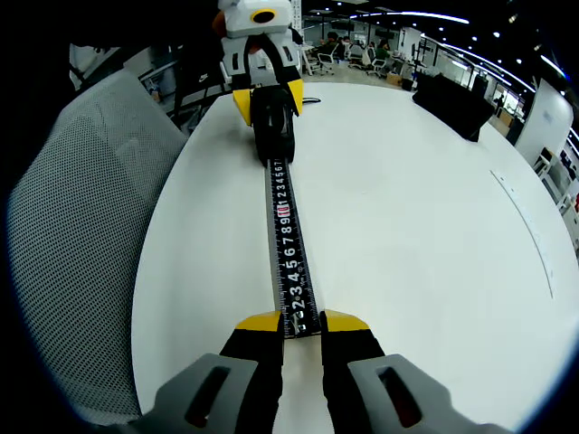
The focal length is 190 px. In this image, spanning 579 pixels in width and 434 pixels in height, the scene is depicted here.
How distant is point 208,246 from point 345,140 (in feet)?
0.738

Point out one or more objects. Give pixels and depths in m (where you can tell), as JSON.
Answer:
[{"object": "mesh chair", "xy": [81, 244]}, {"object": "case", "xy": [272, 132], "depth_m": 0.187}]

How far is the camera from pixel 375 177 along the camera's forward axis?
206 mm

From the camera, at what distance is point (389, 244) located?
0.156 m

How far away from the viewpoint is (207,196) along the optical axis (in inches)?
7.77

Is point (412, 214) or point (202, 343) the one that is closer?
point (202, 343)

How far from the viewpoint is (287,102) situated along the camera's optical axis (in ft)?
0.584

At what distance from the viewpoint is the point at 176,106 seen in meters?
0.763

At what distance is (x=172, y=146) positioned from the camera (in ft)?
0.854

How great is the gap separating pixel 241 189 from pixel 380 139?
21.8cm

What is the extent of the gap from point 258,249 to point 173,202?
132mm

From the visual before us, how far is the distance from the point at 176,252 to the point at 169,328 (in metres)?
0.073

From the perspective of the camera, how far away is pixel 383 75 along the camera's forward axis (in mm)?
3393

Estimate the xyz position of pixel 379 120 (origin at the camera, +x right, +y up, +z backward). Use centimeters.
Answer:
(15.6, 19.1, -30.2)

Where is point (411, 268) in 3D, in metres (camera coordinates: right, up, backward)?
(0.098, -0.041, -0.141)

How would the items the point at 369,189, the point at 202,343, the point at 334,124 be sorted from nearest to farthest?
the point at 202,343 → the point at 369,189 → the point at 334,124

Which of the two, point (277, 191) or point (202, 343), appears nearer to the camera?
point (202, 343)

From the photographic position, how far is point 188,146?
0.274 m
